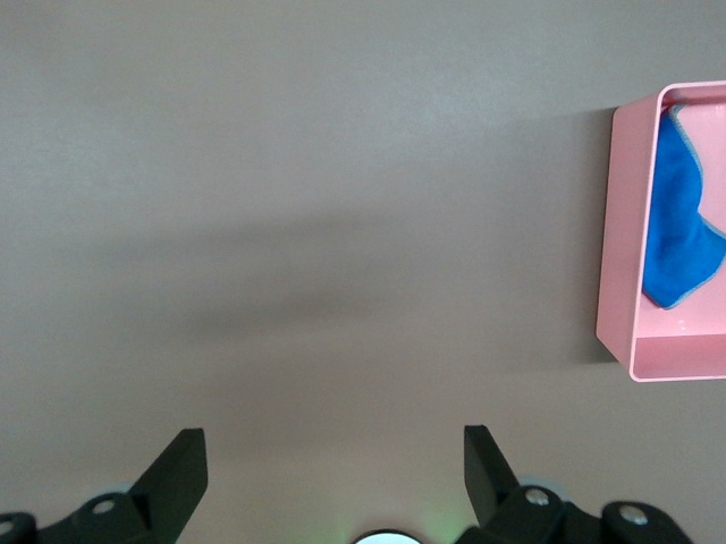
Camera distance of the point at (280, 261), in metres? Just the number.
0.582
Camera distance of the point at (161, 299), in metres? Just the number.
0.601
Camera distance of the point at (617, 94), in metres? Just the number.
0.518
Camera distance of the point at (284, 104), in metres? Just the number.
0.531
